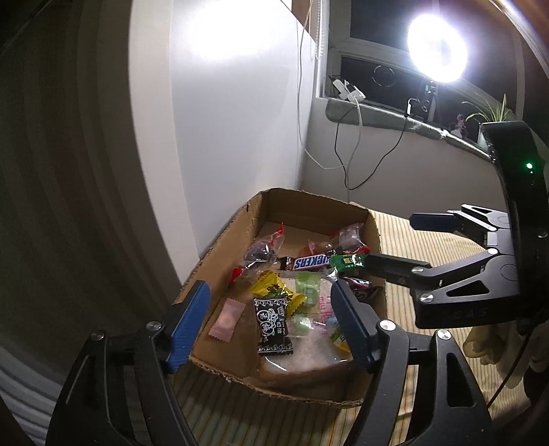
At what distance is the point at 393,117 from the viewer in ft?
1.727

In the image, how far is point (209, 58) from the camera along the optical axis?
131mm

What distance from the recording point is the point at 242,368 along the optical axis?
16.3cm

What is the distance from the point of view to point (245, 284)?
0.756 feet

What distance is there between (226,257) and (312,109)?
0.600 m

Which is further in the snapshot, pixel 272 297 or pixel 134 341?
pixel 272 297

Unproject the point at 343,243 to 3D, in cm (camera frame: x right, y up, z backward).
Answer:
(9.4, -1.9, -25.8)

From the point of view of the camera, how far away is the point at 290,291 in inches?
7.34

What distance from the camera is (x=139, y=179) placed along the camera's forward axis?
11.0cm

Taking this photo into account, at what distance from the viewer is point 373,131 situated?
57.9cm

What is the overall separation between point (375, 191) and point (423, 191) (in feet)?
0.638

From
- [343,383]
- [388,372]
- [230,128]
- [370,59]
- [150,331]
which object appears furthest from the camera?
[370,59]

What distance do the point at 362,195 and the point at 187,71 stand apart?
72.7cm

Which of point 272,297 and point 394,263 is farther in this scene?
point 272,297

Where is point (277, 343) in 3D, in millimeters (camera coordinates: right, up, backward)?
(6, -90, -148)

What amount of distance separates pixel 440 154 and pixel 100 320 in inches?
37.84

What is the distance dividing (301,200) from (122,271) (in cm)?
27.6

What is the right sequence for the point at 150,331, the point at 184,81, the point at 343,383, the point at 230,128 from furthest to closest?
1. the point at 230,128
2. the point at 343,383
3. the point at 184,81
4. the point at 150,331

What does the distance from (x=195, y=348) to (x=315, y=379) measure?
0.116 metres

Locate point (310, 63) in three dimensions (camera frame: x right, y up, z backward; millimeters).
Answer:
(118, 480, -469)

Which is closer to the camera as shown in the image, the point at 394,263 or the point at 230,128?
the point at 394,263

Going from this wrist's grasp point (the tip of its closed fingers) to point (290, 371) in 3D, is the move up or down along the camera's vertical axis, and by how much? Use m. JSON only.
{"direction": "down", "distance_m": 0.076}

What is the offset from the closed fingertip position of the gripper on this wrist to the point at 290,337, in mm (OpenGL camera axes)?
(16, -55, -25)

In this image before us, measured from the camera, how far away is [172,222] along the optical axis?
0.476ft

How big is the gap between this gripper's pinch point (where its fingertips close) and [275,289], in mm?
59

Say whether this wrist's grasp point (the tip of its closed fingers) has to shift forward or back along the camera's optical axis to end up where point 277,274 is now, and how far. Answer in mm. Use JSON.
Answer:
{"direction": "forward", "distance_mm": 68}

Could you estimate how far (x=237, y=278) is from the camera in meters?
0.224
